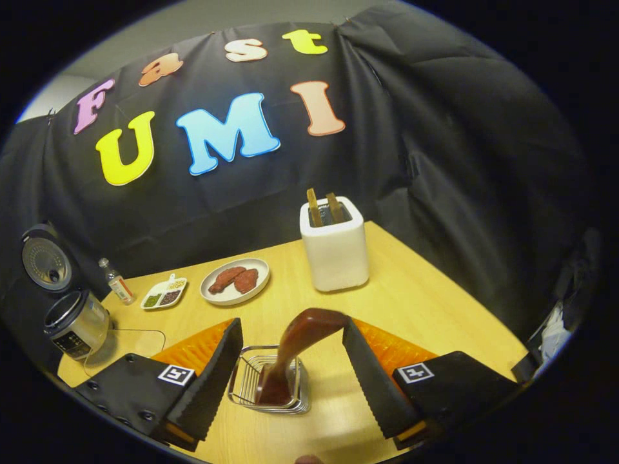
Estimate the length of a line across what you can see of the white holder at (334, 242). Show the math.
True span: about 11.0 cm
Edge pixels: (305, 250), (365, 237)
Span in the image = sqrt((365 - 305)^2 + (250 - 237)^2) = 61 px
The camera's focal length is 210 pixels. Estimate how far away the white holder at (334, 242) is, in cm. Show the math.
Distance from the camera = focal length * true span / span in the image = 210 * 11.0 / 61 = 37.9 cm
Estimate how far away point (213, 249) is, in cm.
81.3
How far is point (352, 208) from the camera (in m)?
0.405
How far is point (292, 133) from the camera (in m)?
0.719
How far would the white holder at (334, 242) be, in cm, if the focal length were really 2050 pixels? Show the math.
Distance from the camera = focal length * true span / span in the image = 2050 * 11.0 / 61 = 369.7 cm
